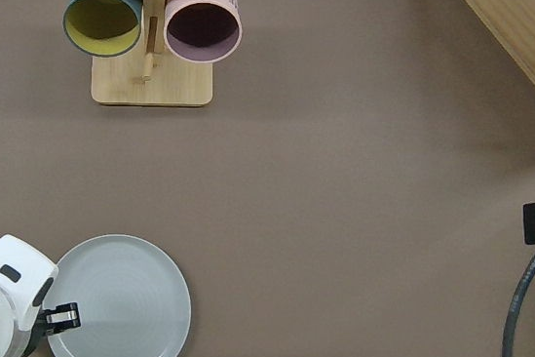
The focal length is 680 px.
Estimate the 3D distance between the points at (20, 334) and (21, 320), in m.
0.014
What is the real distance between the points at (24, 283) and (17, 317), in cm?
3.2
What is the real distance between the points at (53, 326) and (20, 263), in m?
0.114
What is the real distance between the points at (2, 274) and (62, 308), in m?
0.133
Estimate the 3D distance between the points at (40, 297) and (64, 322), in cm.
11.2
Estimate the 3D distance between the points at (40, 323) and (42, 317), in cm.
0.8
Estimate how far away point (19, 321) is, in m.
0.621
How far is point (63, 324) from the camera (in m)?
0.749
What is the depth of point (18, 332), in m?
0.618
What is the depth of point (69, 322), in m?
0.742
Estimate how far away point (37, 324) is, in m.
0.690
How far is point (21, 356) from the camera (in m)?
0.685
